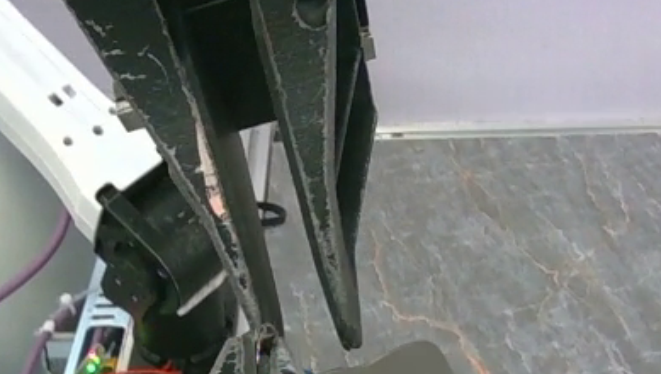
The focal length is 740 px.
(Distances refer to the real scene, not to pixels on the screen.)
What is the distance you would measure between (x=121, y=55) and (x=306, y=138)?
45 millimetres

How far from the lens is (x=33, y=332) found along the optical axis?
20.16 inches

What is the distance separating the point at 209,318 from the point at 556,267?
262 millimetres

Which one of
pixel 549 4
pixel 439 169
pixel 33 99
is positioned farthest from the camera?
pixel 549 4

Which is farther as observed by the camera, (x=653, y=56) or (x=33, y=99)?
(x=653, y=56)

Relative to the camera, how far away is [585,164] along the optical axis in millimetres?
644

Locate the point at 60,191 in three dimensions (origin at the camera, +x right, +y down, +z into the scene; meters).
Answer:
(-0.157, 0.003, 0.418)

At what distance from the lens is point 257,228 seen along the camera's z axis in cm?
18.0

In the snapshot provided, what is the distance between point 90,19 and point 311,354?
373 mm

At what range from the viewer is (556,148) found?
0.660 metres

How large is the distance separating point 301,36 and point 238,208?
0.042 m

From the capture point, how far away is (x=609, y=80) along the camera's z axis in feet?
2.425

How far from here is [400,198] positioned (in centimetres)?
61.7

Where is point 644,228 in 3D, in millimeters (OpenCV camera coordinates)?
(240, 34, 584)

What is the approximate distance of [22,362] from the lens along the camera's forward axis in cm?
49.4

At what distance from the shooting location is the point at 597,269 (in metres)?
0.553

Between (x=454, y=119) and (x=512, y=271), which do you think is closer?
(x=512, y=271)

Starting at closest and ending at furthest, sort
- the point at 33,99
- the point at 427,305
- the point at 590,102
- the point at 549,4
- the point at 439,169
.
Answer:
the point at 33,99
the point at 427,305
the point at 439,169
the point at 549,4
the point at 590,102

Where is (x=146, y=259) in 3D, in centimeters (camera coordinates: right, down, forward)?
(-10.0, 4.0, 39.3)

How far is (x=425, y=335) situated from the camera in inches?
20.05

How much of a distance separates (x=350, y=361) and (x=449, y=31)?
350 mm

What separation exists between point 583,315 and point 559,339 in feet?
0.094
